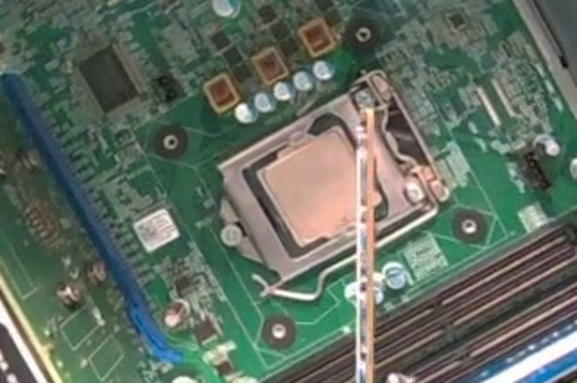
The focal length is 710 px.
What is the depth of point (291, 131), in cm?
23.8
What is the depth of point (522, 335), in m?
0.238
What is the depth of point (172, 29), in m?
0.242
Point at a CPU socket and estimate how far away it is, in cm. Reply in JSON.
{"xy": [291, 185], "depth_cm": 23.9}
